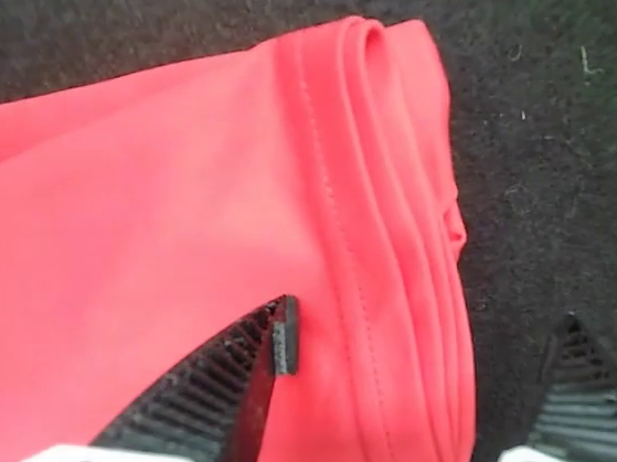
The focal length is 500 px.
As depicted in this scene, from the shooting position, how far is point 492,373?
0.159m

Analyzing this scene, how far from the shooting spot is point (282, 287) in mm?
152

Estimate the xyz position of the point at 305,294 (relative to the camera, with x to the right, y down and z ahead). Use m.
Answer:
(-0.001, 0.020, 0.153)

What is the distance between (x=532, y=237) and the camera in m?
0.151

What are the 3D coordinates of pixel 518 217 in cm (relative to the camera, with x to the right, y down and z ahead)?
(6.2, -0.4, 15.0)

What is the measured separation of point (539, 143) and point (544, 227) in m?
0.025

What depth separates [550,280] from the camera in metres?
0.153

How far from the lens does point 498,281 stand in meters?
0.155

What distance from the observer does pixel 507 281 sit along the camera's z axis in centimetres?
15.5

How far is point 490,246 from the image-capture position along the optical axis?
0.153 m

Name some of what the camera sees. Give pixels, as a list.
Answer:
- stacked hems (391,228)

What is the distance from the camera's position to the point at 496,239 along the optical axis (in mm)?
152
